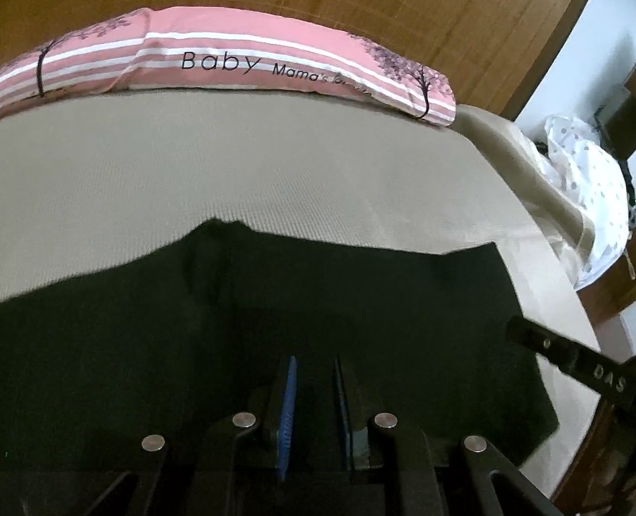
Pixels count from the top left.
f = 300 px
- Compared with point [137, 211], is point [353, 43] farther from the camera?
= Yes
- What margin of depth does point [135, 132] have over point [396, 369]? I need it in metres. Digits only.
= 0.054
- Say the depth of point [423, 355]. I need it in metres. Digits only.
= 0.187
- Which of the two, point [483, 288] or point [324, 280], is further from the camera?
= point [483, 288]
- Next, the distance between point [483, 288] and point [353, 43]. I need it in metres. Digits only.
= 0.397
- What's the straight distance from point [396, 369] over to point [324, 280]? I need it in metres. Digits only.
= 0.073
